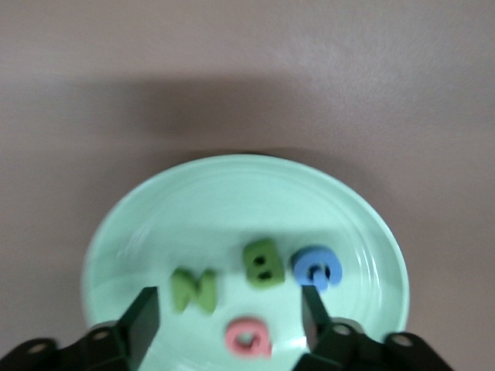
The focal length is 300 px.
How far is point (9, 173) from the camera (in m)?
0.19
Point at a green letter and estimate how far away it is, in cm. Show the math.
Location: (188, 290)
Edge pixels: (171, 290), (215, 291)
Span in pixels = sqrt((215 - 171)**2 + (291 - 290)**2) = 44 px
Real span ~ 3.0 cm
Distance from the camera = focal length * real span / span in pixels = 300 * 3.0 / 44 = 20.5 cm
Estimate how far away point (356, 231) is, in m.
0.18
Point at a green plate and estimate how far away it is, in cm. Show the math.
Location: (193, 216)
Edge pixels: (85, 262), (404, 262)
Span in pixels = 404 - 85 = 319 px
Real span ~ 18.7 cm
Distance from the camera = focal length * real span / span in pixels = 300 * 18.7 / 319 = 17.6 cm
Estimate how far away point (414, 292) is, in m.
0.20
